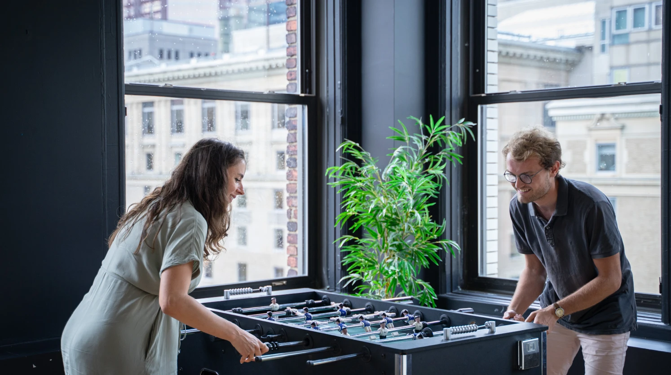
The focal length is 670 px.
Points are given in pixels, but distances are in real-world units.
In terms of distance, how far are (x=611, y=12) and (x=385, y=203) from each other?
1.72m

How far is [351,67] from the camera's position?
4562 millimetres

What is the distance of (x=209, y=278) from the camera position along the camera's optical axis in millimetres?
4227

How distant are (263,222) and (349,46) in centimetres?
132

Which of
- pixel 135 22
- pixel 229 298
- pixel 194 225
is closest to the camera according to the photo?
pixel 194 225

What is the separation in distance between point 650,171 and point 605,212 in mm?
1226

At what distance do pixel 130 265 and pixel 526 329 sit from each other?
4.72 ft

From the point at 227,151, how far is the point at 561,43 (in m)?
2.55

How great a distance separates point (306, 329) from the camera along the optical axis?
8.12 feet

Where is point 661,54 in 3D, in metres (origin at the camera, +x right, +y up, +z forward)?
(1.73, 0.71, 3.58)

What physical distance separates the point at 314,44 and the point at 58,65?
6.09 ft

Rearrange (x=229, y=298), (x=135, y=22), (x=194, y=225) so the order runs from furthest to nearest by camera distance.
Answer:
(x=135, y=22) → (x=229, y=298) → (x=194, y=225)

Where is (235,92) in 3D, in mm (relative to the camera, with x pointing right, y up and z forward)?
(-641, 609, 4301)

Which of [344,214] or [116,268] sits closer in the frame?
[116,268]

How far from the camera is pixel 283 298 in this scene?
3.40 m

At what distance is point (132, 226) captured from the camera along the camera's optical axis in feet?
7.69

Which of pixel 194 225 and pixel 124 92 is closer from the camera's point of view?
pixel 194 225

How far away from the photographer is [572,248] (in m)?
2.84

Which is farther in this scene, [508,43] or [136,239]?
[508,43]

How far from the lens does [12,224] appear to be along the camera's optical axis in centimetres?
321

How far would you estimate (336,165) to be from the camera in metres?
4.56

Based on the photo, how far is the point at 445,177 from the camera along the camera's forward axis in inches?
153

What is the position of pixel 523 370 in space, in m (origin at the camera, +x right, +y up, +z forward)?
(0.69, -0.67, 2.47)
